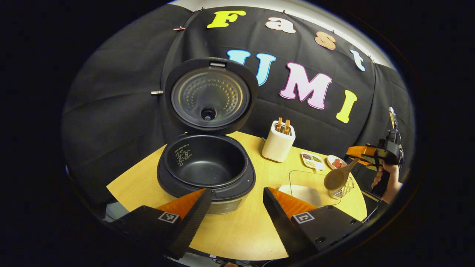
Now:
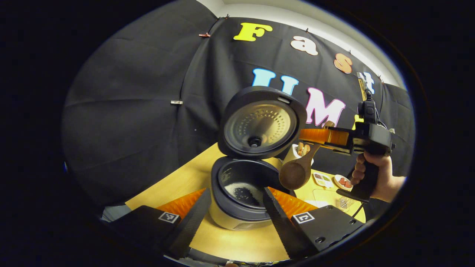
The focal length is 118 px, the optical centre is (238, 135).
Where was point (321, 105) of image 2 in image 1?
[304, 79]
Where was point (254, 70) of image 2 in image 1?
[228, 52]
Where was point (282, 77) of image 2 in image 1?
[258, 55]
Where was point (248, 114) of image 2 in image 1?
[190, 85]
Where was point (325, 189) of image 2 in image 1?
[315, 172]
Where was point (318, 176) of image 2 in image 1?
[307, 156]
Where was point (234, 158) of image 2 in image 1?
[192, 134]
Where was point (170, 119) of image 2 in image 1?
[153, 108]
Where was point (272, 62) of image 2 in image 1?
[246, 42]
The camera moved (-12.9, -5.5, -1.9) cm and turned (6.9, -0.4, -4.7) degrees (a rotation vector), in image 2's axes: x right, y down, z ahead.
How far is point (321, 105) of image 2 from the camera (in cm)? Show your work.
In image 1: (304, 79)
Lens distortion: too large to triangulate
Estimated depth ≈ 67.8 cm
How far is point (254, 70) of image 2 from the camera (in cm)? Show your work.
In image 1: (228, 52)
Lens distortion: too large to triangulate
Estimated depth ≈ 73.6 cm
